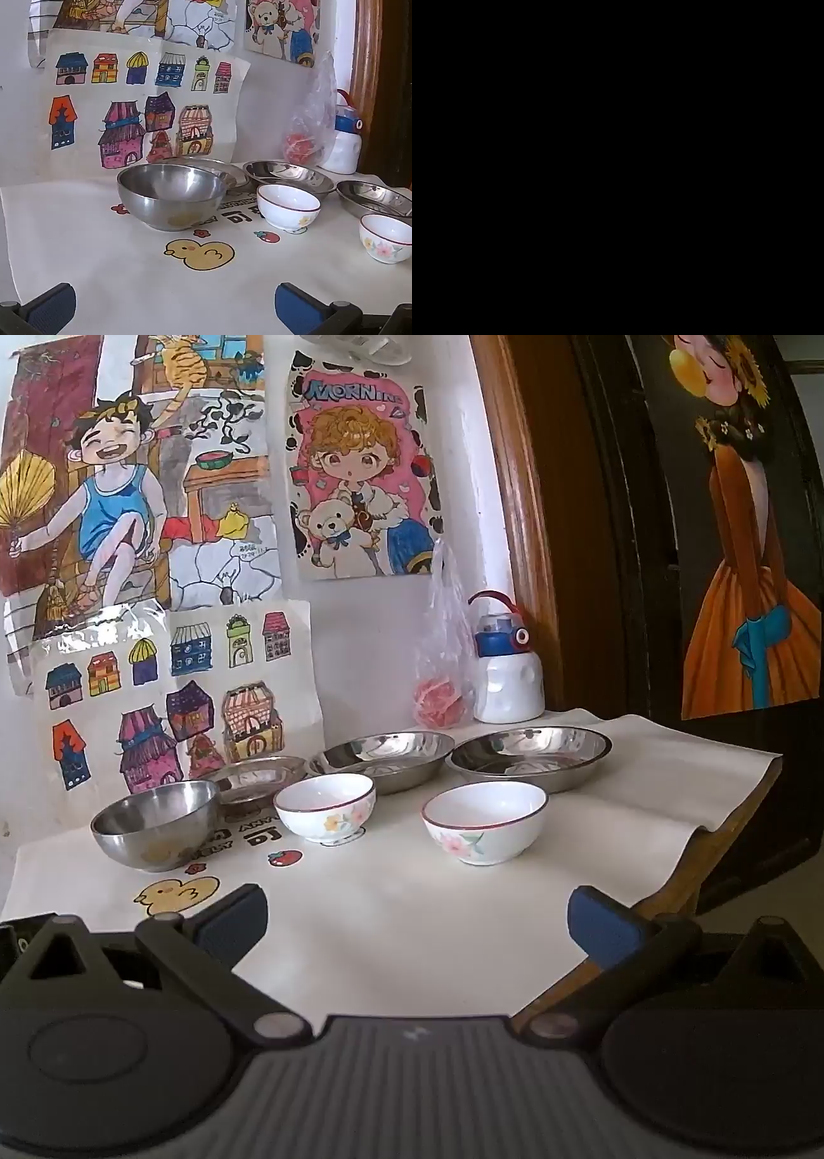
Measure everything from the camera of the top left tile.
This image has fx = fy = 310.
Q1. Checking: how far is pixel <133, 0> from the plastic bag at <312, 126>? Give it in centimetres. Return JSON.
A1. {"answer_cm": 45.0}

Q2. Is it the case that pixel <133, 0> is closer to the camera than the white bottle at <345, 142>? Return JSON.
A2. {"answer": true}

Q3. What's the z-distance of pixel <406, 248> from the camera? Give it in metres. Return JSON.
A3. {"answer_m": 0.293}

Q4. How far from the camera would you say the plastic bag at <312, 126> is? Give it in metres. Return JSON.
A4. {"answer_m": 0.664}

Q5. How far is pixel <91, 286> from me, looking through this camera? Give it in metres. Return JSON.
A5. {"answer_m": 0.217}

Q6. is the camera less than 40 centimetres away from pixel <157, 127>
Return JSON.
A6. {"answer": false}

